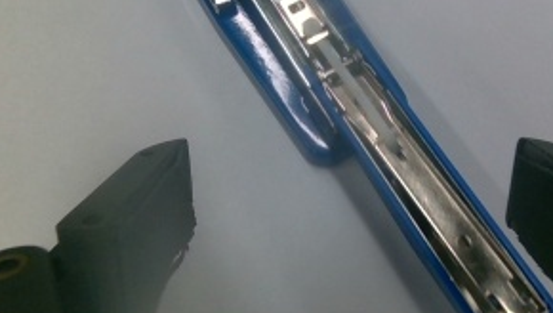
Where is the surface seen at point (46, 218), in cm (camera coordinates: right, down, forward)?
(-9.4, 2.5, 18.1)

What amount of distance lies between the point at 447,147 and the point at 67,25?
188 millimetres

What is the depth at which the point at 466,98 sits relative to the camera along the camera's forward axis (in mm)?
173

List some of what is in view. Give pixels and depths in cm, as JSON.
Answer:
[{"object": "stapler", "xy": [357, 115], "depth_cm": 14.4}]

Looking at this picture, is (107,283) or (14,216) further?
(14,216)

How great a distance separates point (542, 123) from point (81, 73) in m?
0.208

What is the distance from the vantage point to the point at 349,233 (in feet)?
0.535

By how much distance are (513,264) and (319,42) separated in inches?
3.95

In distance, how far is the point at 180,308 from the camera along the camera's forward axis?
0.164m

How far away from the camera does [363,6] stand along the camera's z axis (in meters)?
0.193

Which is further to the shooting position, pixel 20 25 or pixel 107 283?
pixel 20 25

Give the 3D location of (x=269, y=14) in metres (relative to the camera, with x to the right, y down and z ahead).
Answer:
(-0.002, -0.059, 0.170)

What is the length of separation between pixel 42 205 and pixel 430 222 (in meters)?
0.155

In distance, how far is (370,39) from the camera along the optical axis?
18.7cm

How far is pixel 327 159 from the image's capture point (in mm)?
164

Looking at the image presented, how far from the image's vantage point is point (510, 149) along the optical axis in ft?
0.538

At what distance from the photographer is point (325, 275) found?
0.524 ft

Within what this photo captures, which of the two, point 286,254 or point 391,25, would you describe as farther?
point 391,25
